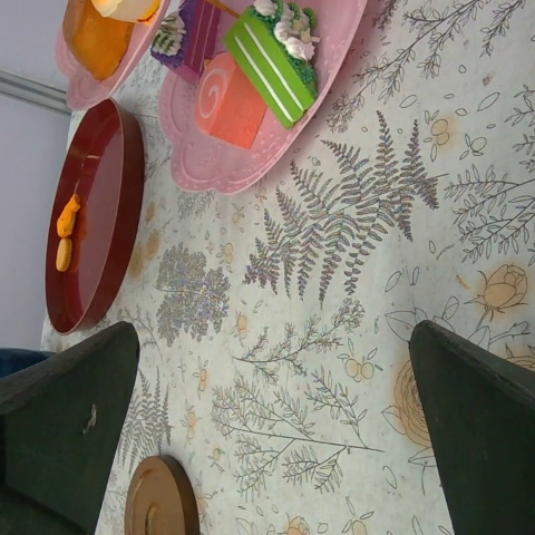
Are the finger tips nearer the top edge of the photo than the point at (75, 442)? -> yes
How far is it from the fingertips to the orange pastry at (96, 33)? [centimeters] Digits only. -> 24
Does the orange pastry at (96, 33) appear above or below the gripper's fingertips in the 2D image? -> above
